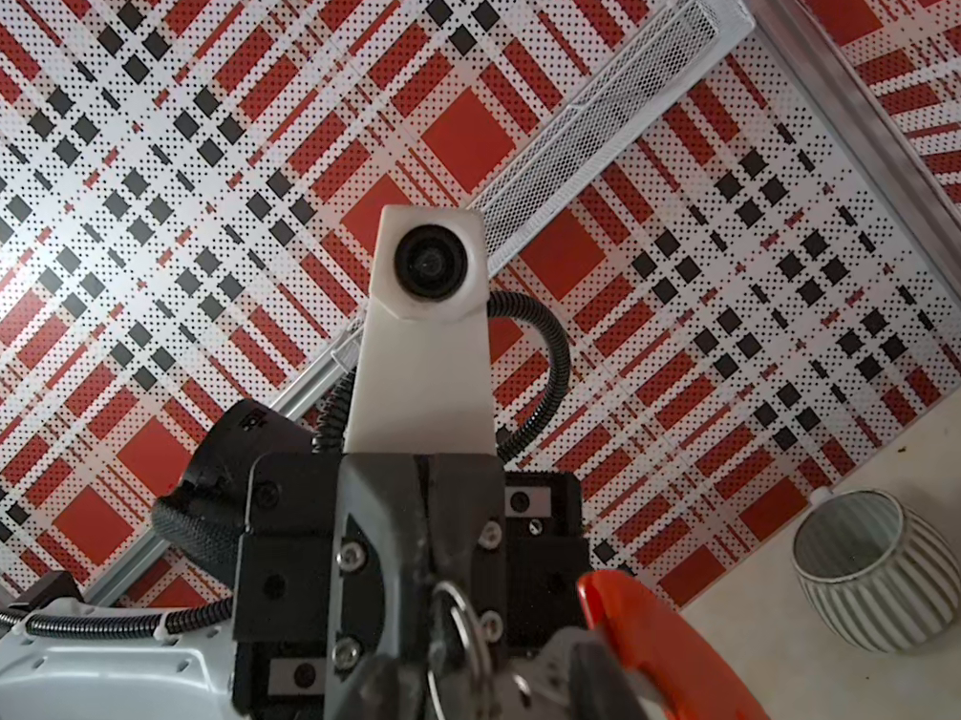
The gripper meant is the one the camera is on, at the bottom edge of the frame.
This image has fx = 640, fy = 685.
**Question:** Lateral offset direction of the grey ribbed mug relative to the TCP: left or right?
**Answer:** Right for the grey ribbed mug.

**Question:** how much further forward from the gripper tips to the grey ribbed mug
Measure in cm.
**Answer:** Roughly 25.4 centimeters.

